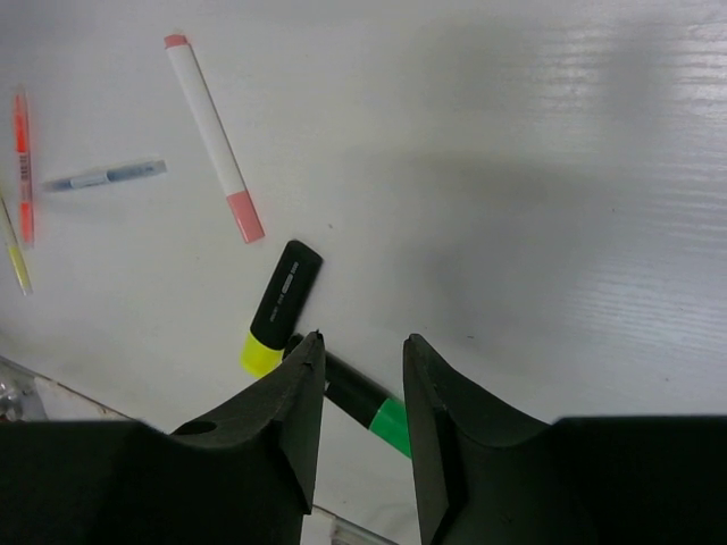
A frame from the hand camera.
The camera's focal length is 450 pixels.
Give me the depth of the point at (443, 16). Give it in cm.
Maybe 18.6 cm.
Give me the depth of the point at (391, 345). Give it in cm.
Maybe 26.2 cm.
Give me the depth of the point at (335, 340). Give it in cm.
Maybe 28.0 cm.
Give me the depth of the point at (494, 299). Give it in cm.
Maybe 22.1 cm.
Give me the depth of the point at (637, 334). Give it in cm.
Maybe 19.6 cm.
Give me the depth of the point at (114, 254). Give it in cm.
Maybe 35.8 cm.
